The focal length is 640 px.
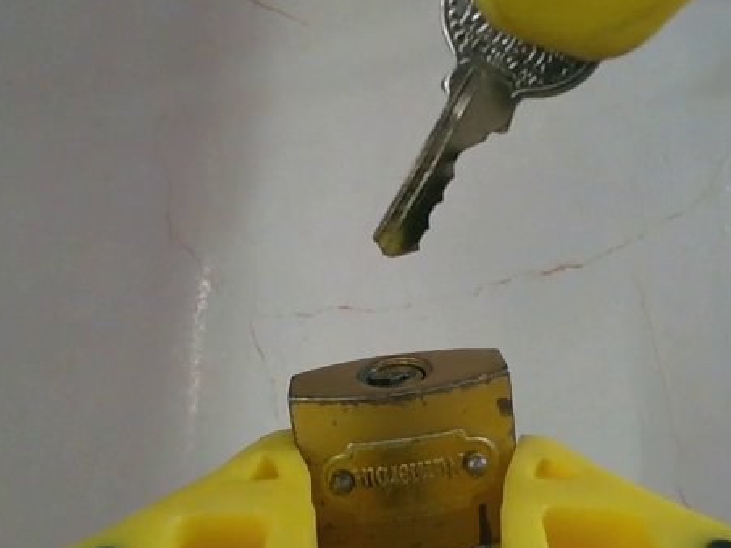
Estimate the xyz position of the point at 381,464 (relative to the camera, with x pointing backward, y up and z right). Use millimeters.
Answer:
(-82, -24, 2)

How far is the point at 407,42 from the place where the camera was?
0.816ft

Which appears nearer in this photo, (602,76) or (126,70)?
(602,76)

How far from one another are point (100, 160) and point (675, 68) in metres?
0.229

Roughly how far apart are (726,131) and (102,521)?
259 millimetres

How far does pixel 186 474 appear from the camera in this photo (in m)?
0.228

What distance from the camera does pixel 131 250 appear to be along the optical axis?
0.254 metres

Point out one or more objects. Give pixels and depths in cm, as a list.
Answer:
- key (459,132): 6.2 cm
- brass padlock (399,415): 8.0 cm

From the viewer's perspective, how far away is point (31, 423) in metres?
0.246

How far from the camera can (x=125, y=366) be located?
0.243 m

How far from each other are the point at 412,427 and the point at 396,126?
178 millimetres

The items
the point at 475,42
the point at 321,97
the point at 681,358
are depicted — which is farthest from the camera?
the point at 321,97

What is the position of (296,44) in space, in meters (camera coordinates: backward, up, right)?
(-0.260, 0.095, -0.029)

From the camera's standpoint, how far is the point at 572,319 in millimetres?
210

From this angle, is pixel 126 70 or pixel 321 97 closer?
pixel 321 97

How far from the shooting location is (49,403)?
0.808ft

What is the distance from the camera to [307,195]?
0.796 ft

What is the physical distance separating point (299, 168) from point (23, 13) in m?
0.164
